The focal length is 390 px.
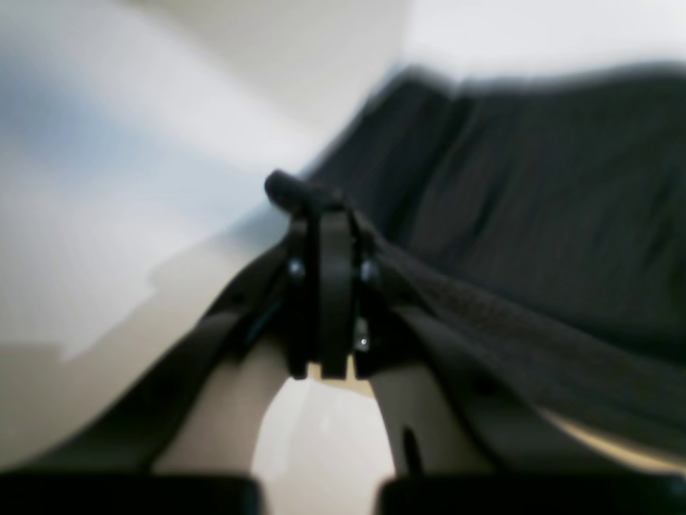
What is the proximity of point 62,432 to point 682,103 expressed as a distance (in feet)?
1.63

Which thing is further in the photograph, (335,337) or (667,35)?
(667,35)

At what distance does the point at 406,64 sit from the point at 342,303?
250 mm

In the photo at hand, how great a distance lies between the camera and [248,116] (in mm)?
253

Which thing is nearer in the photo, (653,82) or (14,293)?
(14,293)

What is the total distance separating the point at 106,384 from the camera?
0.22 m

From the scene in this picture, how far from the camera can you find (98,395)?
215 millimetres

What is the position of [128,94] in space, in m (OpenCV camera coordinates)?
(-0.134, -0.102, 0.237)

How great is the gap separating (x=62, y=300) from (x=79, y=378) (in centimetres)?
4.5

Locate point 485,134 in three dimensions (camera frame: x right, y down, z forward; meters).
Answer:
(0.101, -0.087, 0.281)

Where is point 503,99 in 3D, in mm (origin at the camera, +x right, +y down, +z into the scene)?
(119, -117, 295)

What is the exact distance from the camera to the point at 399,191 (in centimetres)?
26.1

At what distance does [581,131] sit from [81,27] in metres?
0.36

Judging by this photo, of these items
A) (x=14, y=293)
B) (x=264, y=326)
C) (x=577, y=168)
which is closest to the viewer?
(x=264, y=326)

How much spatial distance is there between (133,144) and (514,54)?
289 mm

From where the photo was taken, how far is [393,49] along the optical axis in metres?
0.28

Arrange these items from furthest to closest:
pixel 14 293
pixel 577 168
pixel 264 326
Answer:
1. pixel 577 168
2. pixel 14 293
3. pixel 264 326

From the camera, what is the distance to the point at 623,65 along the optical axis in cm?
32.7

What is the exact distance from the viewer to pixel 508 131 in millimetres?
287

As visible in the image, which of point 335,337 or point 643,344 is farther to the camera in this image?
point 643,344

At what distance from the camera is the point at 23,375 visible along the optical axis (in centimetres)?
20.6

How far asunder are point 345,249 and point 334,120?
0.19 metres

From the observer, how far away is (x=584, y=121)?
12.01 inches
